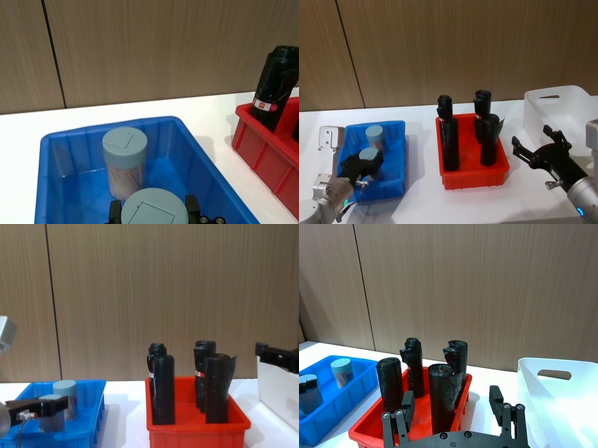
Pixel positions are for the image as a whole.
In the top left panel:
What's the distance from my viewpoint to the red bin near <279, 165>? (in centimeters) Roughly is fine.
28 cm
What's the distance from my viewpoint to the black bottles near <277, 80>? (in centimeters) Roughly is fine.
27 cm
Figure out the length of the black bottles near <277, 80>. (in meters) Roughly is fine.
0.10 m
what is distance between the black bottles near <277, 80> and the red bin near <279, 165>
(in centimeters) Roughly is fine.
11 cm
